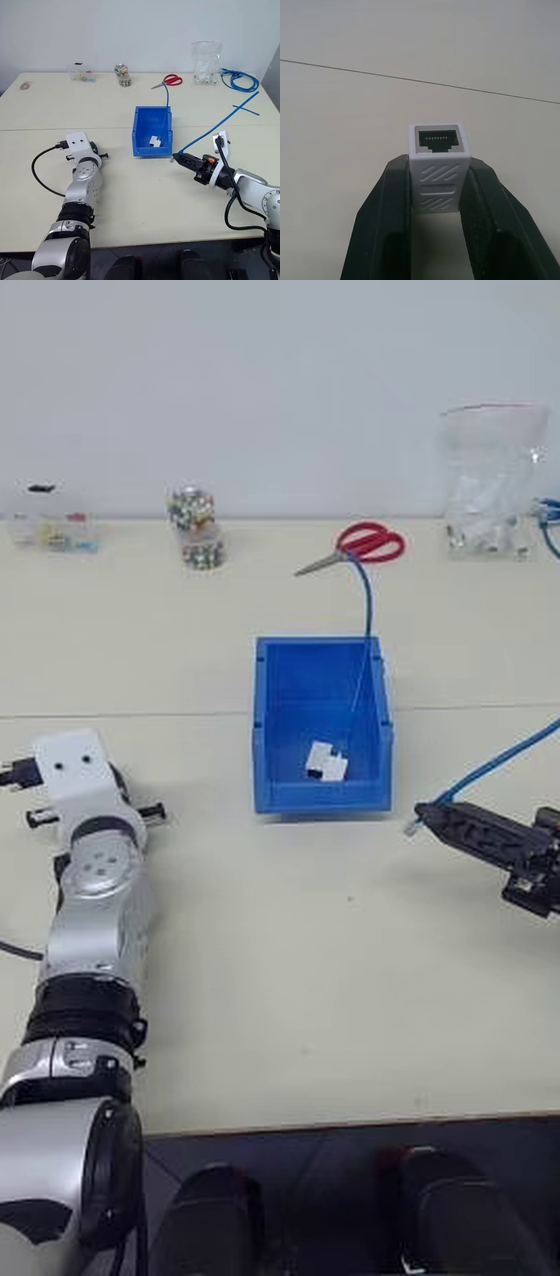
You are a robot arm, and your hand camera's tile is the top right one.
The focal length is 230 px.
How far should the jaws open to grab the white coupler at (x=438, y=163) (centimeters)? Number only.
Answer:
2.0
